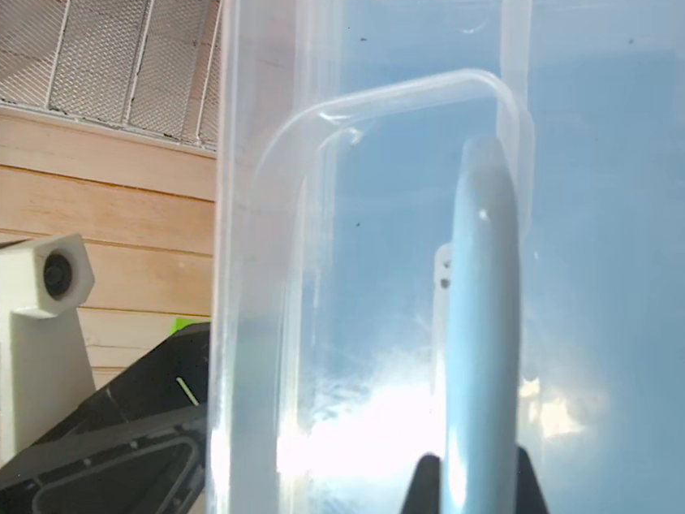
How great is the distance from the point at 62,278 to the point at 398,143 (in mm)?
206

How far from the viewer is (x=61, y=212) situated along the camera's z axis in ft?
2.32

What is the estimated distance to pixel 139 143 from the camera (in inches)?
28.55

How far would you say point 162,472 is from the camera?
0.753 ft

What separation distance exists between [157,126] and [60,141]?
0.12 meters

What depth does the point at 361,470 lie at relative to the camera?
0.497 feet

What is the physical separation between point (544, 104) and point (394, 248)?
4.8cm

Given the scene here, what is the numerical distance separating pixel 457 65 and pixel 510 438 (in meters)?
0.08

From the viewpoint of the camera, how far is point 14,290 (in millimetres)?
269

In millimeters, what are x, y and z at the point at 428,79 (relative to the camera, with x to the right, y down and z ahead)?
(20, -39, 123)

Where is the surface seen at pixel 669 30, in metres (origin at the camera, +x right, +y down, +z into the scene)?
(0.067, -0.043, 0.096)

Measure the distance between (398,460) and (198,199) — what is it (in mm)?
655

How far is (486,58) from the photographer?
4.55 inches

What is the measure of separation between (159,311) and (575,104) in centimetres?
71.0

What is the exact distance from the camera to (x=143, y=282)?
0.75 m

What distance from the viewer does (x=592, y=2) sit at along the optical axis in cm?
10.1

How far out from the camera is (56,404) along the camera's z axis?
0.29 metres

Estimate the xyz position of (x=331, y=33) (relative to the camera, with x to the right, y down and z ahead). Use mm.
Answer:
(-2, -52, 132)
